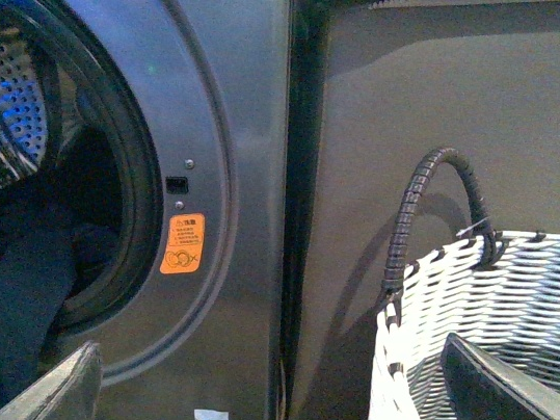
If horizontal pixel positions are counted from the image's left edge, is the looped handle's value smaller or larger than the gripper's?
Larger
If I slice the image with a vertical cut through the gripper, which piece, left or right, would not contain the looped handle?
Left
